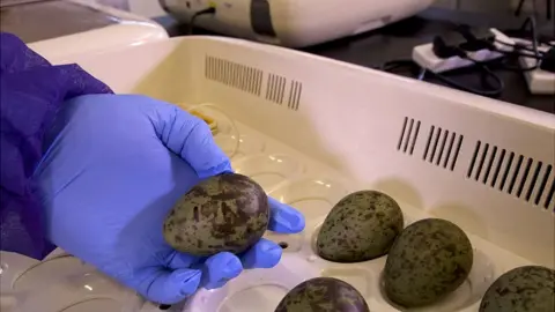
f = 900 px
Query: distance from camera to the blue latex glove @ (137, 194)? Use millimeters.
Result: The depth is 557 millimeters.
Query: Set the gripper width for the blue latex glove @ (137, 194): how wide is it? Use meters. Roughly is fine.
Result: 0.11 meters or so.
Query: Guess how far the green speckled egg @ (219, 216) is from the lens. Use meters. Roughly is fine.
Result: The camera is 0.53 meters from the green speckled egg @ (219, 216).
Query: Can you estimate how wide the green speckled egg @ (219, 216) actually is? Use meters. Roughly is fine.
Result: That'd be about 0.05 meters.
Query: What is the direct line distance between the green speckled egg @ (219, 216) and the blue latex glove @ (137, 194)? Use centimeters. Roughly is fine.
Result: Close to 6 centimeters.
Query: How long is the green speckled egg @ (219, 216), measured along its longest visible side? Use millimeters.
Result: Approximately 65 millimeters.
